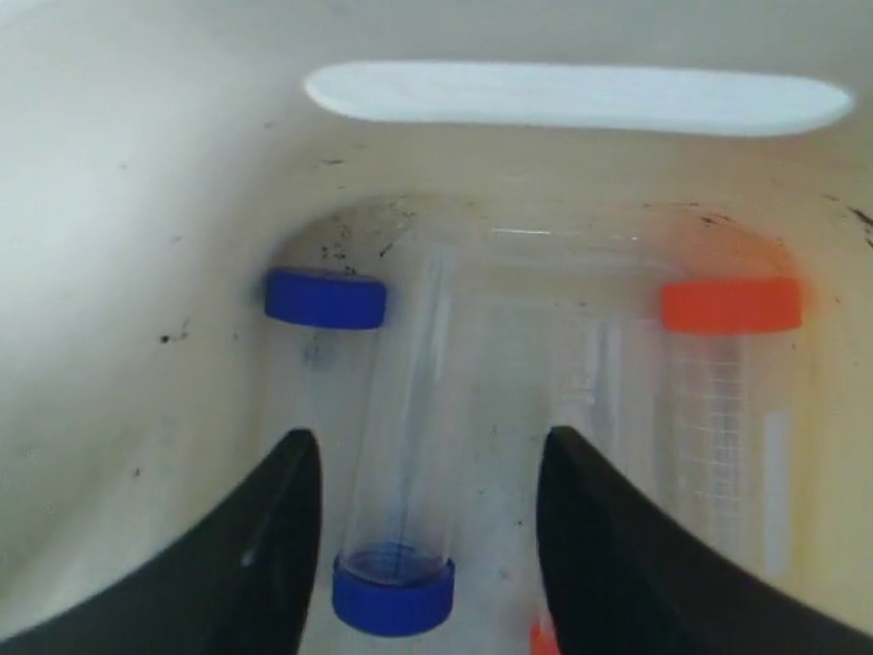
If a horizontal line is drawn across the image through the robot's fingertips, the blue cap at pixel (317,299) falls above it.
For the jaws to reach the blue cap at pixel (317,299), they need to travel 3.1 cm left, 0.7 cm up and 7.2 cm forward.
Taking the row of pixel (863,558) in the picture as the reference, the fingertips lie above it.
